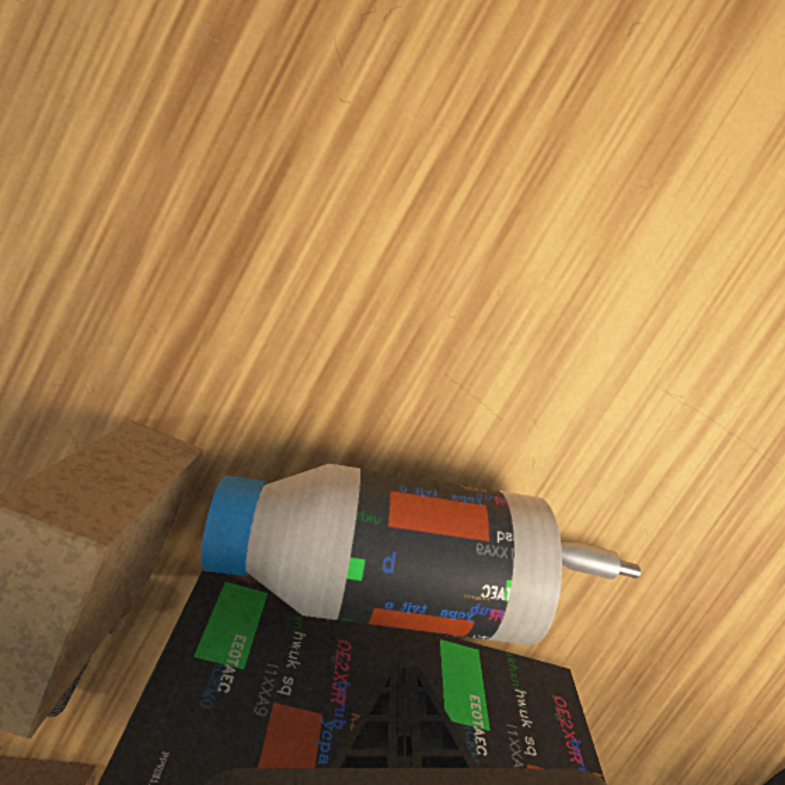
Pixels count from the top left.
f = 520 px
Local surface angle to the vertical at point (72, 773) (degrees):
0
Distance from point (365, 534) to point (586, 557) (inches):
3.7
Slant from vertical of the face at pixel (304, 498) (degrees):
29
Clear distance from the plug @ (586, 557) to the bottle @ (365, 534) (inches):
0.6
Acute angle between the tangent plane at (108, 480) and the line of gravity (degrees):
0
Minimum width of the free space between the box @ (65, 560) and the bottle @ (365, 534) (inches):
0.5
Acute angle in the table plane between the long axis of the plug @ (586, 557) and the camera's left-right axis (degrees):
16
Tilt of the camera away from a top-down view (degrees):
12
